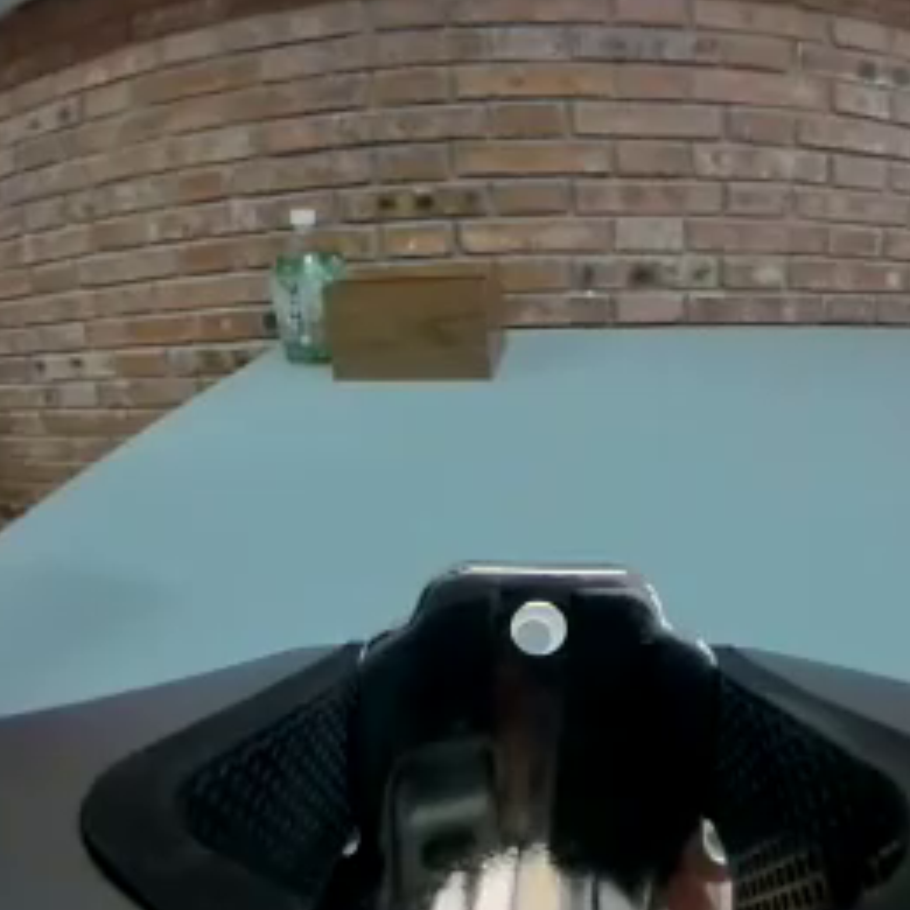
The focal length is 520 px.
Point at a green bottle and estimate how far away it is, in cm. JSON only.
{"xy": [299, 271], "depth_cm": 60.8}
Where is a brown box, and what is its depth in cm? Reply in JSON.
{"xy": [432, 323], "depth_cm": 56.6}
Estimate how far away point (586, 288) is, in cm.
79.6
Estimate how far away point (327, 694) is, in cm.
7.4
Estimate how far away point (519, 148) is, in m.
0.730
